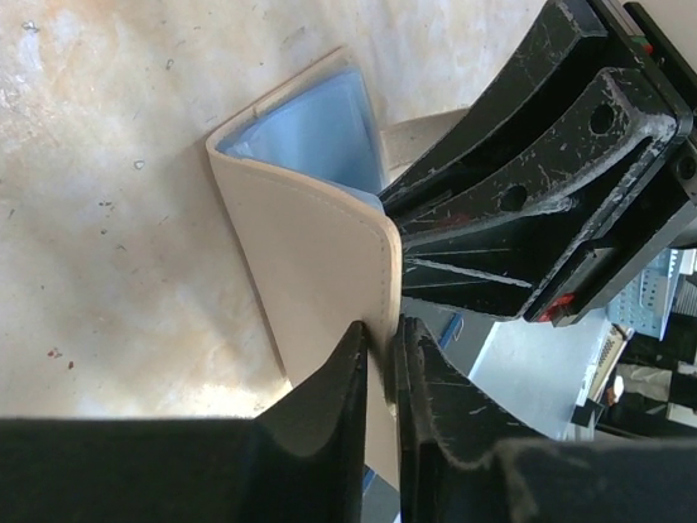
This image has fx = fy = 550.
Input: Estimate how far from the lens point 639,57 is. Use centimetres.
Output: 14.0
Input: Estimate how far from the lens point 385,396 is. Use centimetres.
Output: 14.1
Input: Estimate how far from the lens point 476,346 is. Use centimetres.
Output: 37.5
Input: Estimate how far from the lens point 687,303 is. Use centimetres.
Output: 416.7
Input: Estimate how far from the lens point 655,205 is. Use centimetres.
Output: 15.5
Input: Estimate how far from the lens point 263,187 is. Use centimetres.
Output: 15.1
